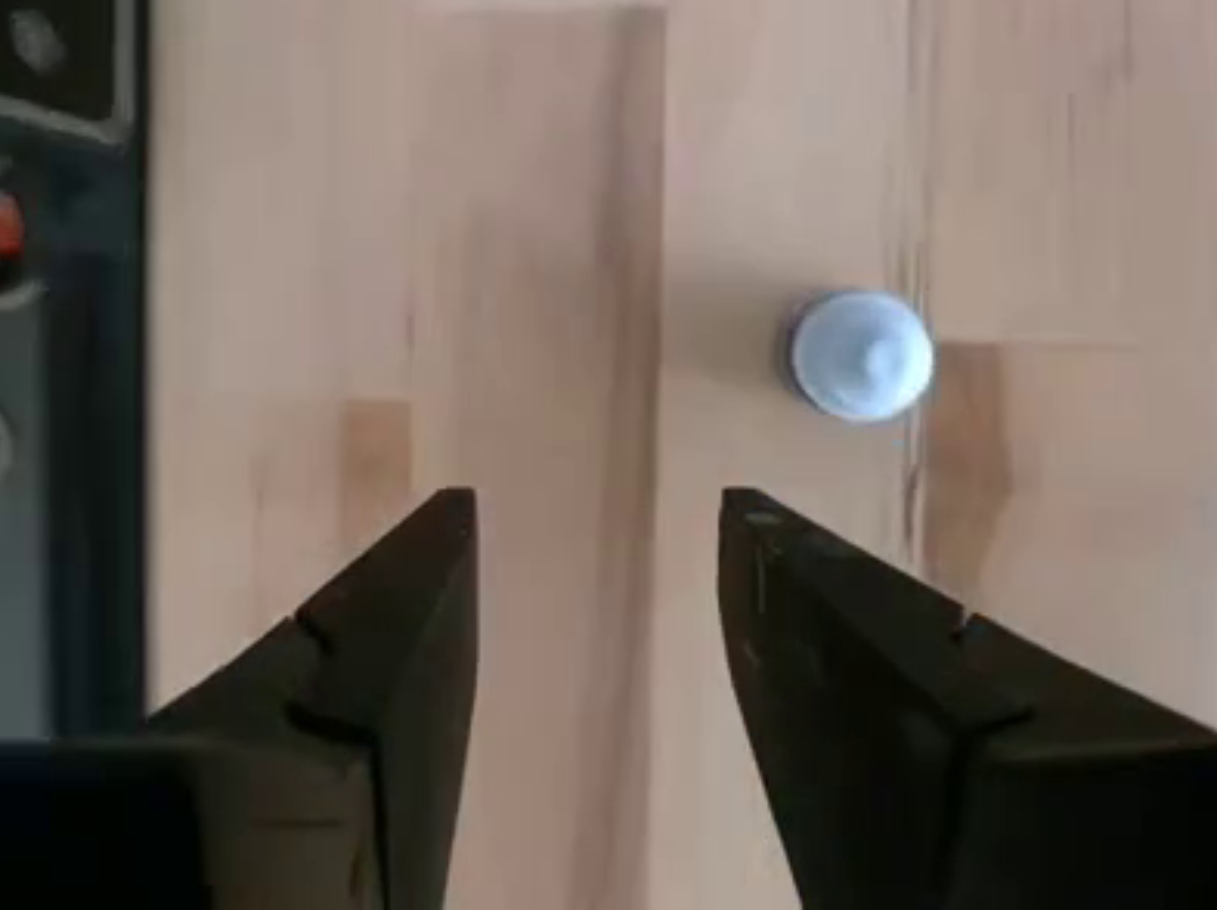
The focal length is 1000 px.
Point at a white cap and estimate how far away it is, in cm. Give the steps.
Position in the image: (862, 351)
Endpoints: (791, 357), (933, 357)
Size in the image = 933 − 791 = 142 px
Actual size ≈ 1.9 cm
Depth = focal length × actual size / size in the image = 1000 × 1.9 / 142 = 13.4 cm
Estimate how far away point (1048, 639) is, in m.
0.164
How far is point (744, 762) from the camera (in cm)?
17.2
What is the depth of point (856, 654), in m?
0.071
